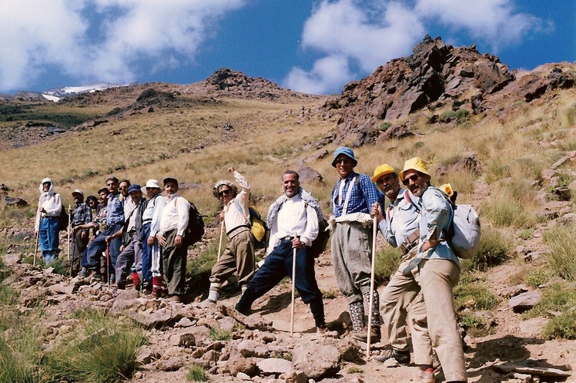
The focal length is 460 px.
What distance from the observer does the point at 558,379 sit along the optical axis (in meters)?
3.43

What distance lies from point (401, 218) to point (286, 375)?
63.8 inches

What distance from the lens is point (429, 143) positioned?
14.6 metres

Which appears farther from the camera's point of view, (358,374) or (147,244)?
(147,244)

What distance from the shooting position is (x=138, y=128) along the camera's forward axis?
173 feet

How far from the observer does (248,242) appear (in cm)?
668

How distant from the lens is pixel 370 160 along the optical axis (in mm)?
14836

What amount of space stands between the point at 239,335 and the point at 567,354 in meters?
2.95

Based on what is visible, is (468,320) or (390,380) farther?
(468,320)

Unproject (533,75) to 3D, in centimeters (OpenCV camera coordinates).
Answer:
(1013, -480, 1905)

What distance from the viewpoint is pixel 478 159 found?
445 inches

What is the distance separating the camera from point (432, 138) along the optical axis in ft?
51.0

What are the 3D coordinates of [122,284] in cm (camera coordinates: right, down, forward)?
(-292, 165, 814)

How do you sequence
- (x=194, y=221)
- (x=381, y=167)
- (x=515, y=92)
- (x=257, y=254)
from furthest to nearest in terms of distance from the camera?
(x=515, y=92)
(x=257, y=254)
(x=194, y=221)
(x=381, y=167)

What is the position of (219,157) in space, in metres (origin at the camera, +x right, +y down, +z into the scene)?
(-4.13, -2.05, 27.92)

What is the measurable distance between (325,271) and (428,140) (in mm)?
8977

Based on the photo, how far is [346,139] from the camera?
23016 millimetres

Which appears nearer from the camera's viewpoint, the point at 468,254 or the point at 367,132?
the point at 468,254

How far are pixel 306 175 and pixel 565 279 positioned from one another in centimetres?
961

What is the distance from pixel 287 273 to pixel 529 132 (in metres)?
9.52

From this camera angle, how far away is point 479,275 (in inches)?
235

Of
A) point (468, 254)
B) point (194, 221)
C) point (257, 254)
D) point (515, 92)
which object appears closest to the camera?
point (468, 254)

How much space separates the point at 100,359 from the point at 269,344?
63.0 inches
